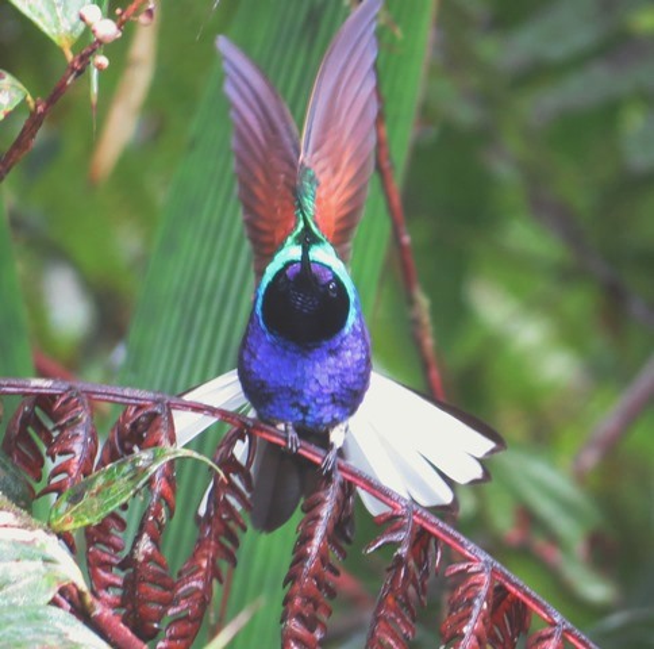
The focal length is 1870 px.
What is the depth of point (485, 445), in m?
0.43
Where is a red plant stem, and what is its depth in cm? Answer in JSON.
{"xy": [408, 261], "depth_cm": 51.7}
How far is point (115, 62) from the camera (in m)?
0.67
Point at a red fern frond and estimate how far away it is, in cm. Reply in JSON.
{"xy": [149, 537], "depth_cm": 35.6}
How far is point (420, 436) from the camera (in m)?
0.45
